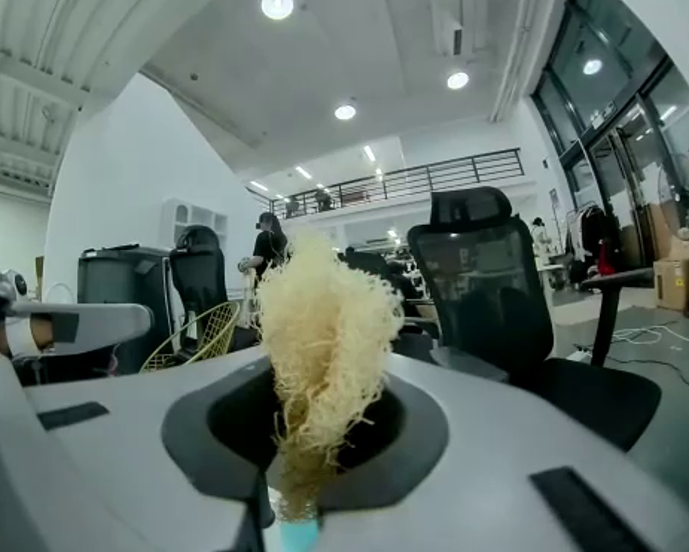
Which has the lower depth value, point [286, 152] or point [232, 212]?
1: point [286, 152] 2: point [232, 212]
2
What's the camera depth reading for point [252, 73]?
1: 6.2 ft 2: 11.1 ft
2
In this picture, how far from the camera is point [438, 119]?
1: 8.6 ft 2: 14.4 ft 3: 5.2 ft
2
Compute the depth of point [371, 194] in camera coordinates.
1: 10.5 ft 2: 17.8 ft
2
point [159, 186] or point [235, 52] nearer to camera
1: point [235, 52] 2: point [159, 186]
2
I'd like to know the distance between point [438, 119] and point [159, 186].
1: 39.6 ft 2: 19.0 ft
2
